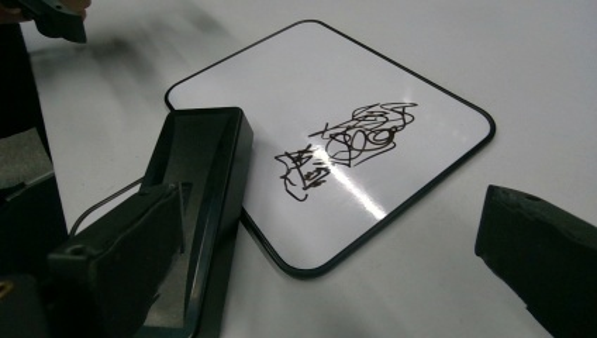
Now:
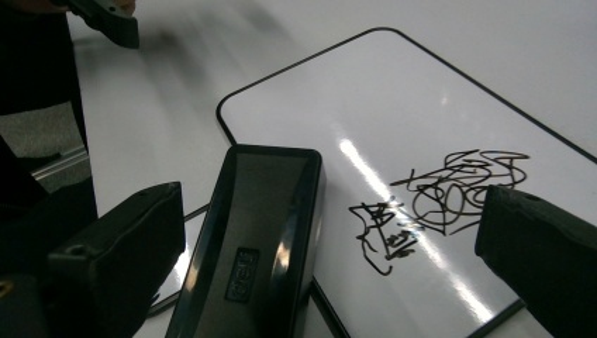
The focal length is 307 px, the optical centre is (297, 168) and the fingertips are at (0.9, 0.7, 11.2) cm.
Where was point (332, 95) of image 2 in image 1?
[265, 74]
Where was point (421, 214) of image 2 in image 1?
[332, 154]
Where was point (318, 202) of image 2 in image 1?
[242, 146]
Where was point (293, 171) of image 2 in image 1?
[219, 123]
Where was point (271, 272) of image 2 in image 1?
[200, 197]
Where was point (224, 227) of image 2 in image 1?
[164, 170]
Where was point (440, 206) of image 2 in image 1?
[347, 147]
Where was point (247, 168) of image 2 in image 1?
[183, 126]
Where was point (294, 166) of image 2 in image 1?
[221, 120]
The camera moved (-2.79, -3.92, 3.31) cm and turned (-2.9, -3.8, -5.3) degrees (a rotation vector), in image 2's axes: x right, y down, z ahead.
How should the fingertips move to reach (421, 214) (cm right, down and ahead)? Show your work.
Match in image 1: (332, 154)
Lens distortion: small
Corrected for the turn = (332, 154) rotated by (2.9, 3.8, 5.3) degrees = (355, 142)
Parallax in y = 142 - 214 = -72 px
Pixels from centre = 142 - 168 = -26 px
Depth = (focal length · move down - pixels from centre · move ahead) / parallax = (307 · (-3.92) - (-26) · 3.31) / (-72) = (-1203.44 - (-86.06)) / (-72) = -1117.38 / (-72) = 15.5 cm
Right of the camera = (x - centre x) · depth / focal length = (421 - 297) · 15.5 / 307 = 6.3 cm
Down from the camera = (y - centre y) · depth / focal length = (214 - 168) · 15.5 / 307 = 2.3 cm
From the fingertips = (right, down, depth) - fingertips = (6.3, 2.3, 15.5) - (0.9, 0.7, 11.2) = (5.4, 1.6, 4.3) cm
Is that point where the fingertips would close? no
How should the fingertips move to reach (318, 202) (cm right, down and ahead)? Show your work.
Match in image 1: (242, 146)
Lens distortion: small
Corrected for the turn = (242, 146) rotated by (2.9, 3.8, 5.3) degrees = (266, 127)
Parallax in y = 127 - 202 = -75 px
Pixels from centre = 127 - 168 = -41 px
Depth = (focal length · move down - pixels from centre · move ahead) / parallax = (307 · (-3.92) - (-41) · 3.31) / (-75) = (-1203.44 - (-135.71)) / (-75) = -1067.73 / (-75) = 14.2 cm
Right of the camera = (x - centre x) · depth / focal length = (318 - 297) · 14.2 / 307 = 1.0 cm
Down from the camera = (y - centre y) · depth / focal length = (202 - 168) · 14.2 / 307 = 1.6 cm
From the fingertips = (right, down, depth) - fingertips = (1.0, 1.6, 14.2) - (0.9, 0.7, 11.2) = (0.1, 0.9, 3.0) cm
Is that point where the fingertips would close? no
